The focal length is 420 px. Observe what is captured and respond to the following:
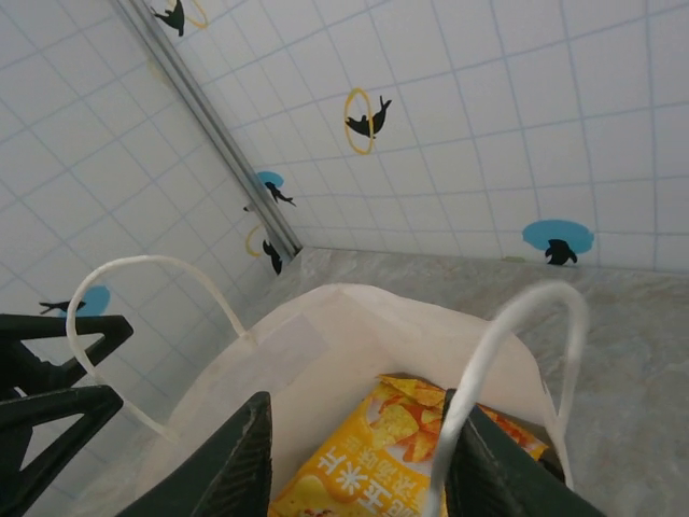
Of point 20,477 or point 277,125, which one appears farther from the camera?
point 277,125

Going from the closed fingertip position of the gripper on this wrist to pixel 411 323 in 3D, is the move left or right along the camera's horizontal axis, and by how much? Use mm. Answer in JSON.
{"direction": "right", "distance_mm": 34}

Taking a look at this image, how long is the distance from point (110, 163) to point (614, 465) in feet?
2.576

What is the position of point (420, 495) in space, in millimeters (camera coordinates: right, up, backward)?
(41, -137, -241)

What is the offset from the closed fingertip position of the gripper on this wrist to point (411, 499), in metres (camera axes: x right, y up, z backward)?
(0.034, -0.104, -0.147)

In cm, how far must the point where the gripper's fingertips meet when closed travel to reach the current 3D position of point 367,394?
24.7

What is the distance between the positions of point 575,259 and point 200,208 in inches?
25.67

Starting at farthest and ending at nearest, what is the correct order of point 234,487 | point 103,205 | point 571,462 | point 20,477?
point 103,205 → point 571,462 → point 20,477 → point 234,487

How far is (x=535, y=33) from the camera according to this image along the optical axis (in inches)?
16.18

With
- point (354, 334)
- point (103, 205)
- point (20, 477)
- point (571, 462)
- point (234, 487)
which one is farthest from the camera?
point (103, 205)

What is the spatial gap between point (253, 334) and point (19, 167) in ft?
1.845

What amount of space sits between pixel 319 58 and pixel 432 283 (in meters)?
0.362

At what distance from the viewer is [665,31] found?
35.6 centimetres

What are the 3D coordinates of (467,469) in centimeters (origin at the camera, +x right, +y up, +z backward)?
(2.1, -3.7, -7.4)

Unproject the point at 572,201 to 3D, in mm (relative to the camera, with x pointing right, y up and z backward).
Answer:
(275, 70, -514)

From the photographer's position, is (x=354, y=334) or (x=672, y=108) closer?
(x=354, y=334)

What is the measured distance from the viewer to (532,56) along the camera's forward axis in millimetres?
427

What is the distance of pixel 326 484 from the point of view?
0.261 m

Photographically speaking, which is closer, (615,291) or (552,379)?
(552,379)

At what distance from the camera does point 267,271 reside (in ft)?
3.093

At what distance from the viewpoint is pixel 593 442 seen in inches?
14.96

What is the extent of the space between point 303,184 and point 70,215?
0.387 meters

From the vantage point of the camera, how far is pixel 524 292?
55.1 cm

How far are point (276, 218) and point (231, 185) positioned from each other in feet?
0.378

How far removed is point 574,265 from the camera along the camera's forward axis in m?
0.574

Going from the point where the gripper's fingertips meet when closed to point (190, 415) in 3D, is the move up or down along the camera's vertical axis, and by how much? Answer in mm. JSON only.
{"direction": "down", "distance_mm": 60}

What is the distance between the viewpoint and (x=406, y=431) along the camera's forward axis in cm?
26.6
